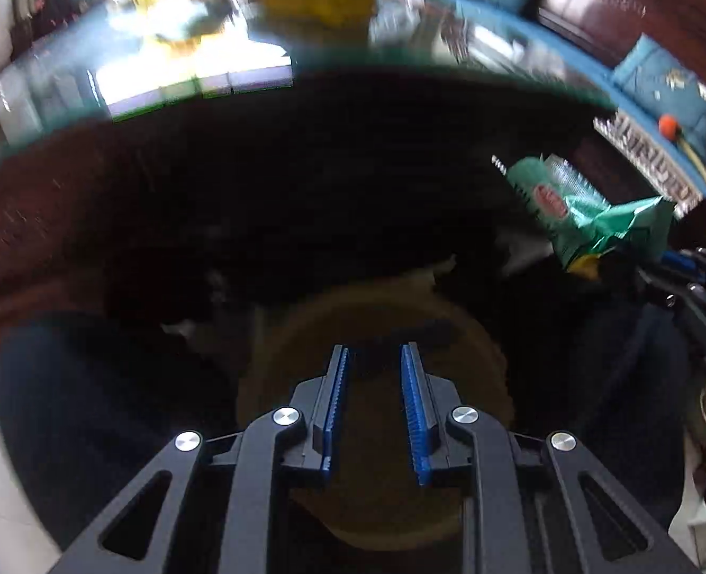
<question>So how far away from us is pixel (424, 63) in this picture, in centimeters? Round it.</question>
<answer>Around 19 cm.</answer>
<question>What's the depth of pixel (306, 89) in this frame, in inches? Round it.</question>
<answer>Its depth is about 8 in.</answer>
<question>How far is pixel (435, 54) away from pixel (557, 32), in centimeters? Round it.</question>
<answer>Estimated: 151 cm.</answer>
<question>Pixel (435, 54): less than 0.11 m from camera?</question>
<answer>nope</answer>
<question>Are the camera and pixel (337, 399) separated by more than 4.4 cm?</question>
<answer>yep</answer>
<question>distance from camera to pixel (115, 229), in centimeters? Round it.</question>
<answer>That's 23 cm.</answer>
